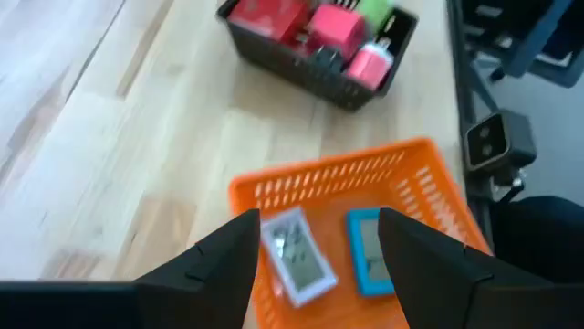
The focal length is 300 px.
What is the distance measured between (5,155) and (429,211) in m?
0.331

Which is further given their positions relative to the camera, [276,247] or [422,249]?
[276,247]

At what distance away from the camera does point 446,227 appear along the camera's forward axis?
0.736 ft

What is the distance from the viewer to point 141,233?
0.694 feet

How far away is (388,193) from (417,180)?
0.099ft

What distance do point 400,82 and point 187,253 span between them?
1.001ft

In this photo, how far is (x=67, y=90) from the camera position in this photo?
25.5 centimetres

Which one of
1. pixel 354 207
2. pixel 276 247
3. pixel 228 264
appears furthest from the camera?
pixel 354 207

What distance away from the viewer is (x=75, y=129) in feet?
0.792

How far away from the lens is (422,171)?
230 millimetres

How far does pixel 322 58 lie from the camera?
24.4cm

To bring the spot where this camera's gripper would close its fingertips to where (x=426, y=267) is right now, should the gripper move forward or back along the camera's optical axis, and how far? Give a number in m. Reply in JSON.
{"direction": "back", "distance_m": 0.035}

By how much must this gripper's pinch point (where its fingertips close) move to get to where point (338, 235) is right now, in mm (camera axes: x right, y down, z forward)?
(25, 36, 129)

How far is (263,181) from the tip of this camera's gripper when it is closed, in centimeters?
9.0

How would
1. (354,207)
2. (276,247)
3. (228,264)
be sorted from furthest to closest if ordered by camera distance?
(354,207), (276,247), (228,264)

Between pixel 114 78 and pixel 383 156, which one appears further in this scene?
pixel 114 78

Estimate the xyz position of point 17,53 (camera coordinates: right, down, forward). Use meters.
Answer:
(-0.248, -0.102, 0.262)

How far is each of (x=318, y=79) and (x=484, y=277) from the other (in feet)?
0.728

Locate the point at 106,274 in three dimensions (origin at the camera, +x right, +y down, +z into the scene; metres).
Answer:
(-0.127, 0.072, 0.198)

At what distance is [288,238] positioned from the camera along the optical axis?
221mm

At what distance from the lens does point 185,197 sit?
22.8cm

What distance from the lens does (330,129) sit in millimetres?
279

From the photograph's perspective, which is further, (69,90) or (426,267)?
(69,90)

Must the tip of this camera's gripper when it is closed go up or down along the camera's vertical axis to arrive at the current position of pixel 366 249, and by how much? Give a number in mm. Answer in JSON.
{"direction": "down", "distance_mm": 44}

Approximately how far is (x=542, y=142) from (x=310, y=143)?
4.689 ft

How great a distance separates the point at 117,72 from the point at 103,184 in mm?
112

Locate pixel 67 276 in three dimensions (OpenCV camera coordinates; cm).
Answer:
(-15.2, 7.3, 19.5)
